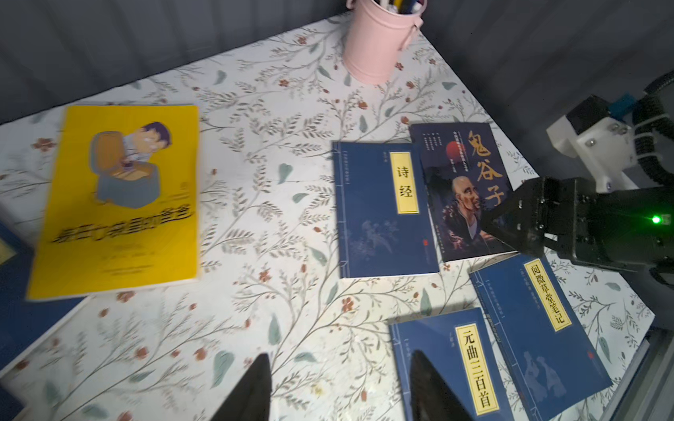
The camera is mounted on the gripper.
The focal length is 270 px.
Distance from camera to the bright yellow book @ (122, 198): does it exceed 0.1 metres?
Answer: Yes.
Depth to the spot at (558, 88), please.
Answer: 0.414 metres.
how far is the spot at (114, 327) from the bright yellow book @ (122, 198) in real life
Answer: 0.127 metres.
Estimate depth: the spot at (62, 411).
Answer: 0.244 metres.
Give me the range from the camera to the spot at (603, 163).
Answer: 0.239 metres.
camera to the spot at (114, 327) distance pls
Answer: 0.273 metres.
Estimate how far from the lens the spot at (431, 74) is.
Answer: 0.496 metres.
